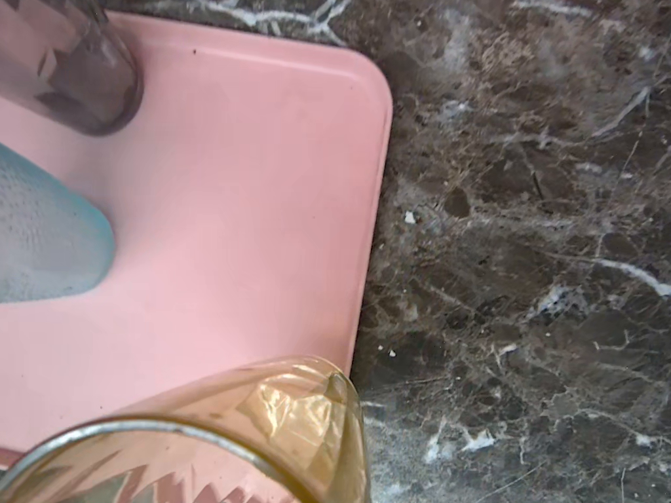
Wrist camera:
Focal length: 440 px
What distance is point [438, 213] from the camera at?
Somewhere near 27.5 centimeters.
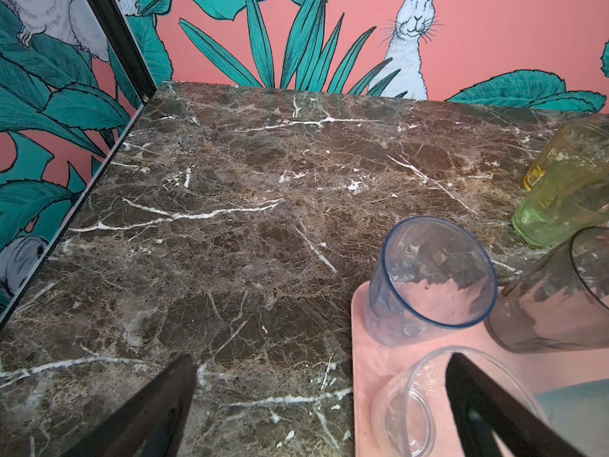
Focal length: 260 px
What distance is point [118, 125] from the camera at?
Somewhere near 52.7 centimeters.
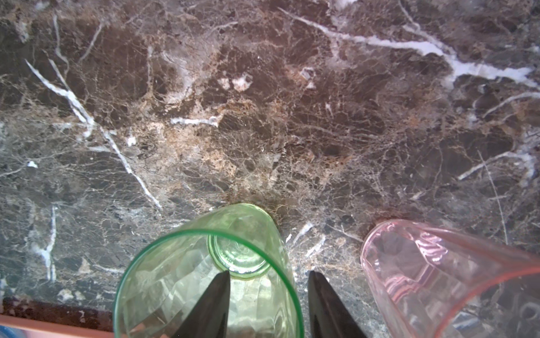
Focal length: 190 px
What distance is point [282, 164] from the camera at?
Somewhere near 16.3 centimeters.
